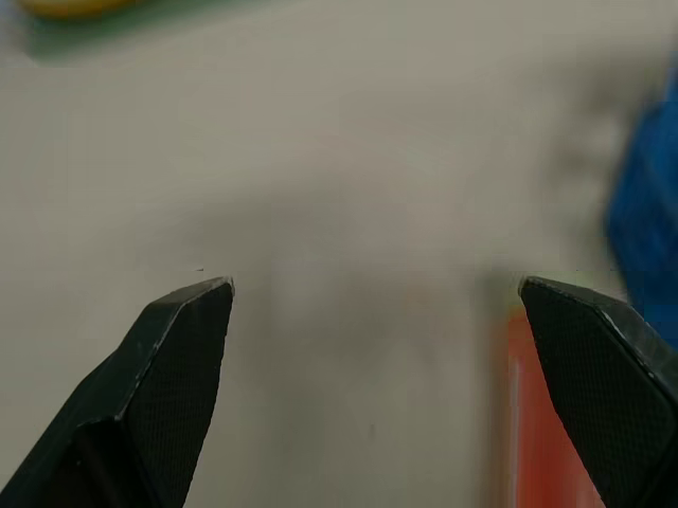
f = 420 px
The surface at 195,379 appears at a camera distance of 8 cm.
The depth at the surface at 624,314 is 7 cm.
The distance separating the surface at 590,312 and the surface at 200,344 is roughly 7 cm.
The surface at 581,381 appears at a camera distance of 8 cm.
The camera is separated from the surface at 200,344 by 8 cm.
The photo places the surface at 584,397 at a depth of 7 cm.
